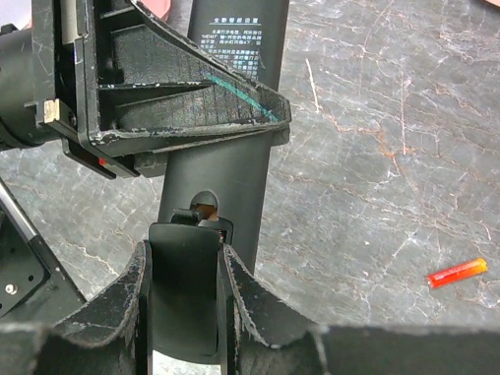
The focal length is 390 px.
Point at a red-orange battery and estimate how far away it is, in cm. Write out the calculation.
Position in the image: (475, 266)
Edge pixels: (429, 282), (485, 264)
Size in the image = √((485 − 429)² + (282 − 264)²) = 59 px
Real size ≈ 4.3 cm
Depth = focal length × real size / size in the image = 390 × 4.3 / 59 = 28.4 cm
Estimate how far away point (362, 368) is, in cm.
3.2
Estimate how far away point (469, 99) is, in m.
0.350
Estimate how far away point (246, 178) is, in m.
0.164
